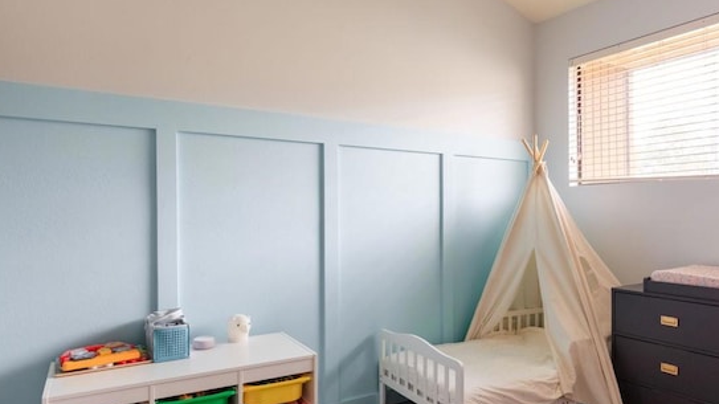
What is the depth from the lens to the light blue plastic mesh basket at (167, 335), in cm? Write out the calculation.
Opposite edges: (168, 309), (168, 361)
Real size parallel to the image plane ~ 23.4 cm
Apparent size = 361 - 309 = 52 px
Focal length ~ 470 px
Depth = focal length * real size / apparent size = 470 * 23.4 / 52 = 211.5 cm
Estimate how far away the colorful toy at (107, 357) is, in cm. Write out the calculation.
Opposite edges: (57, 363), (144, 349)
Real size parallel to the image plane ~ 37.5 cm
Apparent size = sqrt((144 - 57)**2 + (363 - 349)**2) = 88 px
Depth = focal length * real size / apparent size = 470 * 37.5 / 88 = 200.3 cm
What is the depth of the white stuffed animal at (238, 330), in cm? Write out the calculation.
Opposite edges: (239, 313), (239, 342)
Real size parallel to the image plane ~ 14.7 cm
Apparent size = 342 - 313 = 29 px
Depth = focal length * real size / apparent size = 470 * 14.7 / 29 = 238.2 cm
